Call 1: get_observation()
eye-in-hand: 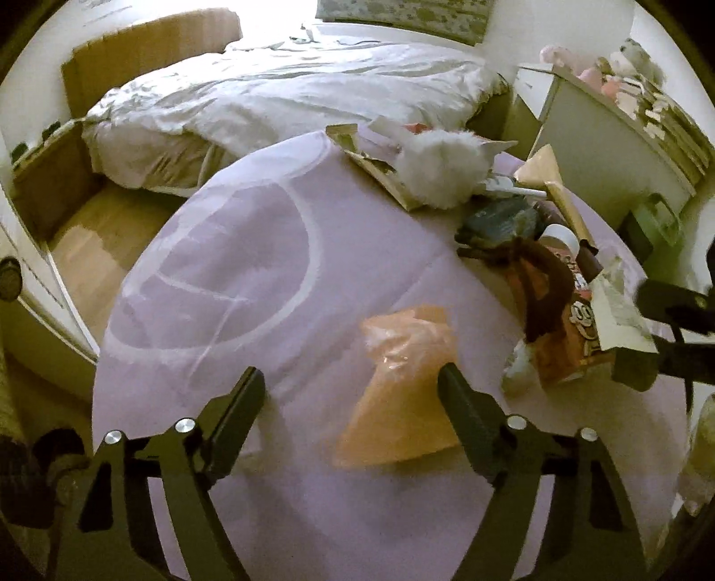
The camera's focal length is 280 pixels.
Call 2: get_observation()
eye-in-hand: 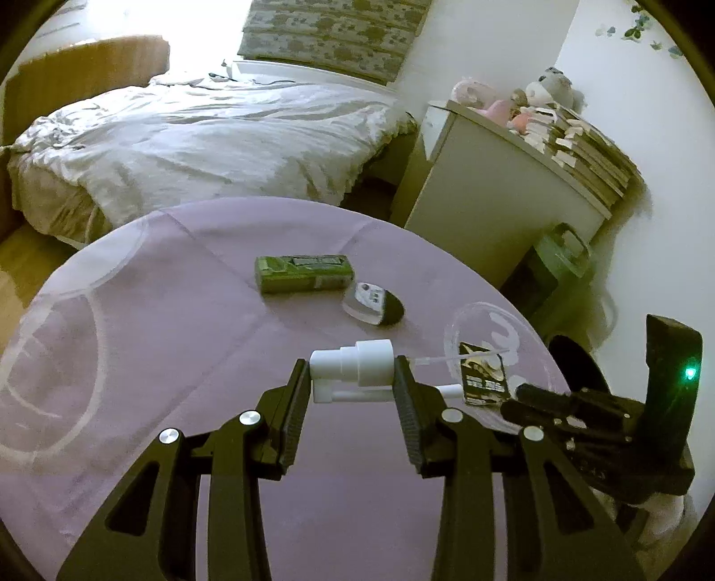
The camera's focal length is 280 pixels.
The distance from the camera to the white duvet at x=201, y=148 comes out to 47.4 cm.
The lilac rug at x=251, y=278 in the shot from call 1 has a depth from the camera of 14.7 cm.
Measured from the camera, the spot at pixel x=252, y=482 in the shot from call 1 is 9.1 cm away.
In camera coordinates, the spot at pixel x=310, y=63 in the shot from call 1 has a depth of 114.9 cm.
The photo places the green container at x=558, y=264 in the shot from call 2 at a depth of 52.0 cm.
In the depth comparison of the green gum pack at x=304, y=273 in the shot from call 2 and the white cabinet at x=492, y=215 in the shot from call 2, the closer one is the green gum pack.
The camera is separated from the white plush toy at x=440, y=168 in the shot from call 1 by 16.4 cm.
